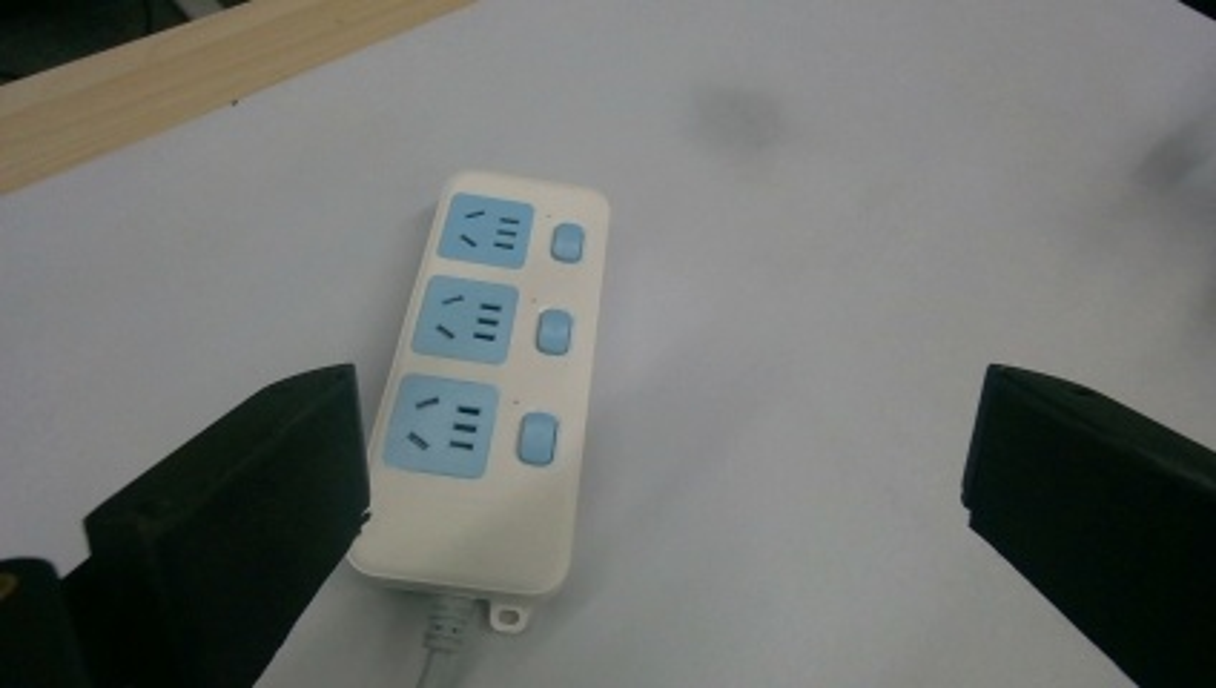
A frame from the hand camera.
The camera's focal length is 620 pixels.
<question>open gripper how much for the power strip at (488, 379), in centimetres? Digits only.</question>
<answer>7.0</answer>
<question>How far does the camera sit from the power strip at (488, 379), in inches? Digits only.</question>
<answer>8.7</answer>
